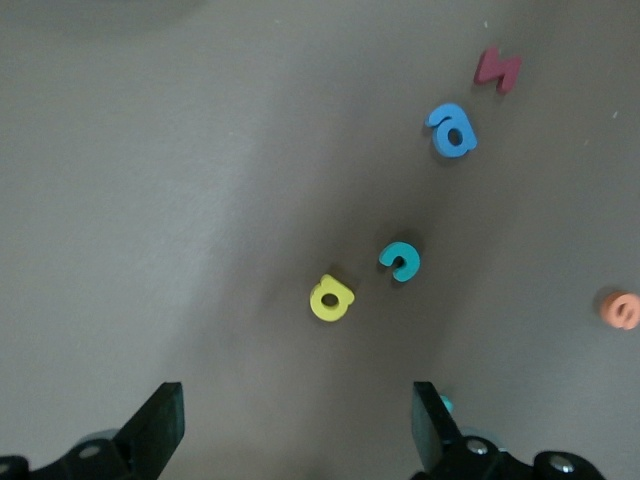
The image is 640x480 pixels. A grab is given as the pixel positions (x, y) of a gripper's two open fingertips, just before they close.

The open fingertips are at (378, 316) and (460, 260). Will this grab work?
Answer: No

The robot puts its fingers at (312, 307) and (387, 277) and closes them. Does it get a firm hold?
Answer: No

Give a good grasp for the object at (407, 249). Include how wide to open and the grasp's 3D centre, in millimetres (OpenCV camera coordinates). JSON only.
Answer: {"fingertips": [[384, 291], [414, 229]], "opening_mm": 45, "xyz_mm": [49, 10, 252]}

